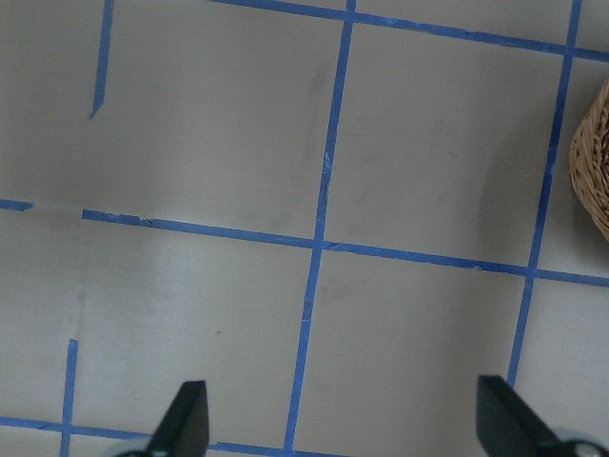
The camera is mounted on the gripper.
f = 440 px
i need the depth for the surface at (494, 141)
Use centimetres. It's roughly 46.7 centimetres from the lens.
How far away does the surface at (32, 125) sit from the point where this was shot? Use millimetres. The camera is 452 millimetres from the surface at (32, 125).
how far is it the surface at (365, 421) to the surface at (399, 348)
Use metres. That's roughly 0.089 metres.
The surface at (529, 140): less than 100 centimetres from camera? Yes
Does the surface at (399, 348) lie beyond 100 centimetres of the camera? No
